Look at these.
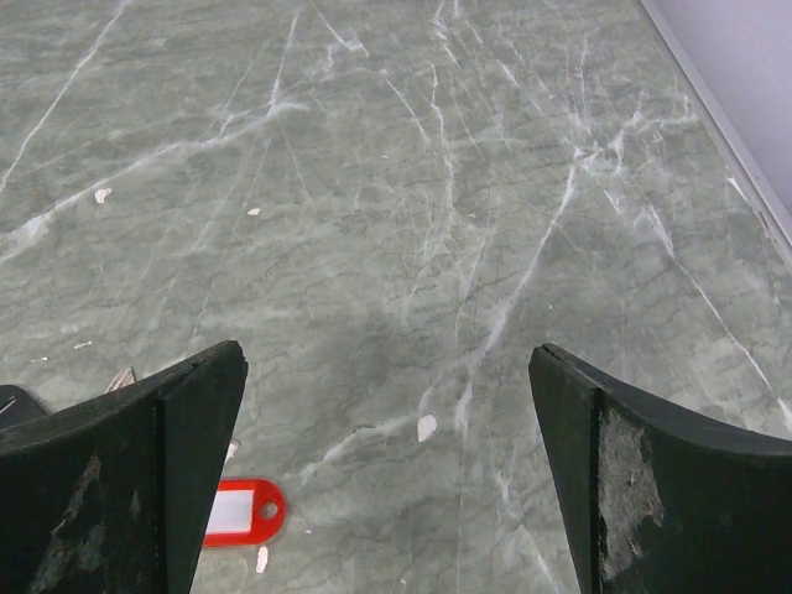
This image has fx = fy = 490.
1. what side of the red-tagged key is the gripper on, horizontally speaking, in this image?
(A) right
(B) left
(A) right
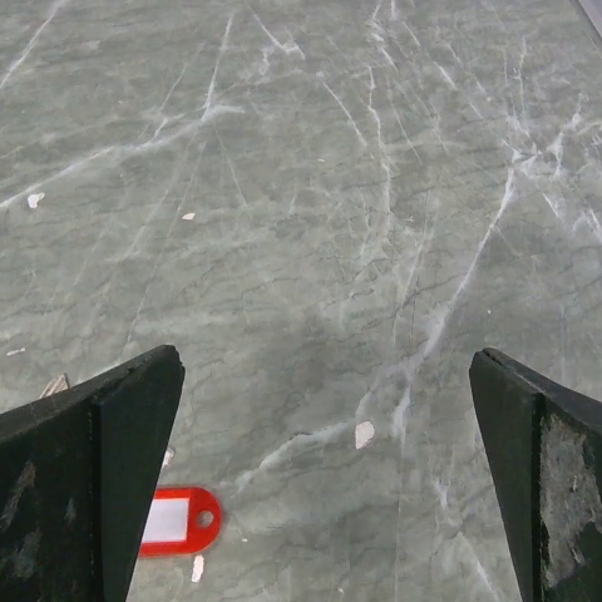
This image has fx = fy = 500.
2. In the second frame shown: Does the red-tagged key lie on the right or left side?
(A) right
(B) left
(B) left
